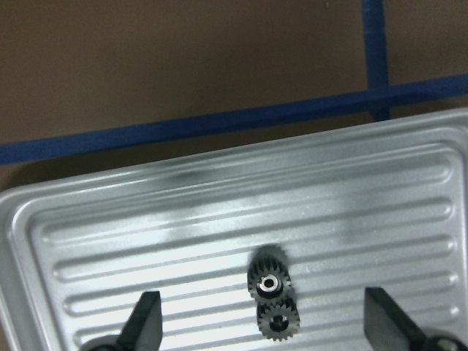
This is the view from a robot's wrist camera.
the ribbed metal tray at 361,202 left or right of hand: Right
lateral correction for the gear at 278,321: 10mm to the right
